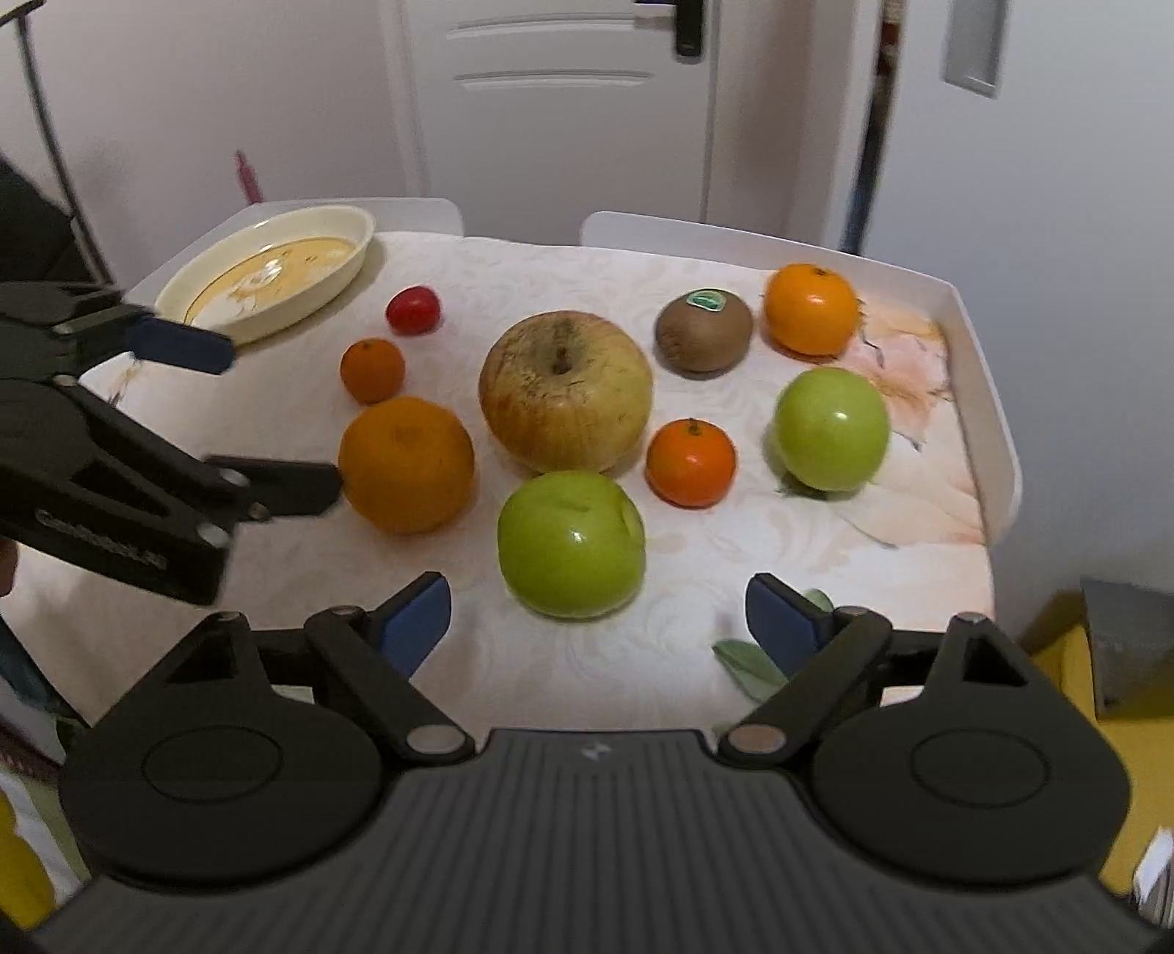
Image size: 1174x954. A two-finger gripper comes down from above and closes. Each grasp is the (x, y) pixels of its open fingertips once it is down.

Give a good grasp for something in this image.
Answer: [[646, 427], [707, 546]]

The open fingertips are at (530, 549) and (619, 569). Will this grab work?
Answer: No

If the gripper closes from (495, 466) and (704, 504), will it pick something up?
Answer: No

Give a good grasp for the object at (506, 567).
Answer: [[475, 571], [670, 554]]

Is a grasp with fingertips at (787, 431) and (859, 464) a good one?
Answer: No

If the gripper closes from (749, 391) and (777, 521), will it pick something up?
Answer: No

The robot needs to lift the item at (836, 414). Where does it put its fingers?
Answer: [[748, 415], [898, 480]]

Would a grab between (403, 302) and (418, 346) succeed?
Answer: Yes

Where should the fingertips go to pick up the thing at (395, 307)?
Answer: [[377, 339], [453, 304]]

